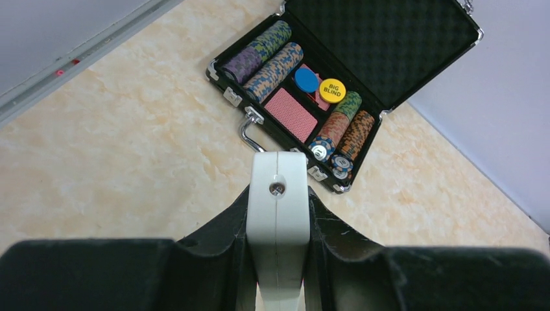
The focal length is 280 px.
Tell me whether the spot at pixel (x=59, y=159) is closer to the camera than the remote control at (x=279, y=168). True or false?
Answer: False
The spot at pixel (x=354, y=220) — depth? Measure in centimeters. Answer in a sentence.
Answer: The spot at pixel (x=354, y=220) has a depth from the camera of 49.4 centimeters.
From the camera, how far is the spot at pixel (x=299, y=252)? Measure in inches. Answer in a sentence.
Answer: The estimated depth of the spot at pixel (x=299, y=252) from the camera is 3.6 inches.
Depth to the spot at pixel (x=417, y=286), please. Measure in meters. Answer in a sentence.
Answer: The estimated depth of the spot at pixel (x=417, y=286) from the camera is 0.031 meters.
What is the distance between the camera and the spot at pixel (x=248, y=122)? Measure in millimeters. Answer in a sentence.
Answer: Along the camera's viewing axis, the spot at pixel (x=248, y=122) is 437 millimeters out.
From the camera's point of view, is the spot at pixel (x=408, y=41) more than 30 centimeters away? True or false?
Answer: True
